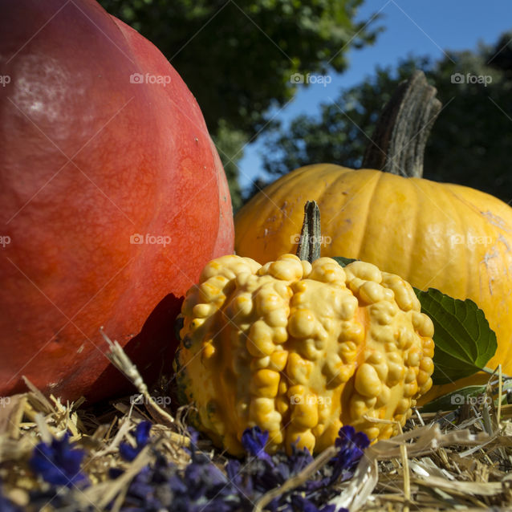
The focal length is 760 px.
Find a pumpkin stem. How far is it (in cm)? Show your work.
Location: (404, 129)
Opposite edges: (387, 172), (423, 72)
Size in pixels = √((423 - 387)² + (172 - 72)²) = 106 px
Physical size ≈ 7.3 cm
Depth = focal length · physical size / size in pixels = 760 · 7.3 / 106 = 52.3 cm
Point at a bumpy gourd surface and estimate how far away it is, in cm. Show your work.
Location: (301, 351)
Opposite edges: (178, 351), (433, 351)
Size in pixels = 433 - 178 = 255 px
Physical size ≈ 10.8 cm
Depth = focal length · physical size / size in pixels = 760 · 10.8 / 255 = 32.2 cm
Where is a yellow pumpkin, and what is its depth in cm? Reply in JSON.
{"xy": [417, 242], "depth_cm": 45.0}
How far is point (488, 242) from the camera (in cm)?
46.5
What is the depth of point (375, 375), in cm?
31.5
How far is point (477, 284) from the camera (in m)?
0.455
